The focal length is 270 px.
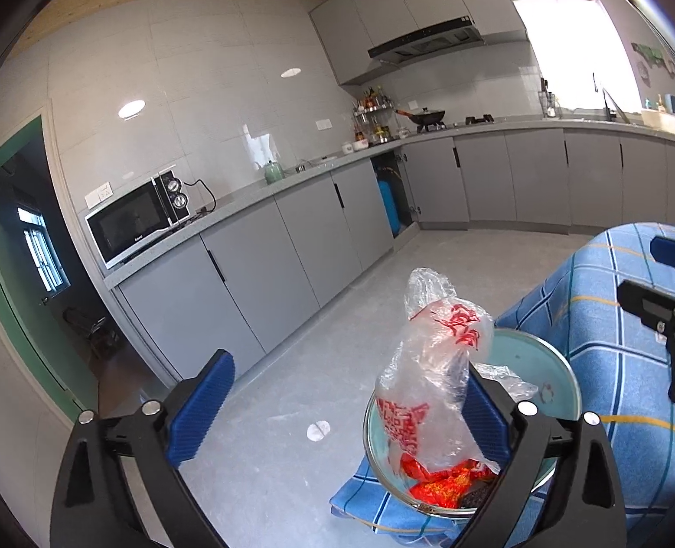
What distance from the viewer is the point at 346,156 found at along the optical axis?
1.472 meters

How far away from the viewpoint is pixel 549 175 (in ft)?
4.066

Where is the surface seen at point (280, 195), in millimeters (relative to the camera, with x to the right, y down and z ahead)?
(-270, -371, 1210)

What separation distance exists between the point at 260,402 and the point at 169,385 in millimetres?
729

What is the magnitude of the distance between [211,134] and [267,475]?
6.057 feet

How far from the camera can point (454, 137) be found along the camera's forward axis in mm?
1581

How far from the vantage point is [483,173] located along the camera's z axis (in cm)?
158.5

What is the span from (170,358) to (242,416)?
1.329ft

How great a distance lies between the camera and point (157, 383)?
4.564 ft

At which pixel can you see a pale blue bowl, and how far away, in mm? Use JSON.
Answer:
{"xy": [550, 376], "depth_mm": 201}

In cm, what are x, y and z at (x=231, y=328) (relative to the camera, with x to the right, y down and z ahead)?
(-46.8, 23.8, 110.4)

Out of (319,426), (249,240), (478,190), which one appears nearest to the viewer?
(319,426)

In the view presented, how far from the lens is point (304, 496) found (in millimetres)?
629

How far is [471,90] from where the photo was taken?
1673 millimetres

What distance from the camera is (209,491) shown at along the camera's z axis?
0.675 metres

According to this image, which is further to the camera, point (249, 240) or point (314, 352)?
point (314, 352)

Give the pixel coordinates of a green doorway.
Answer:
[30,298]

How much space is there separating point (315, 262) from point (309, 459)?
0.961 meters

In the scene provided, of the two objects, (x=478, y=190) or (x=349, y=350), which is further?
(x=478, y=190)
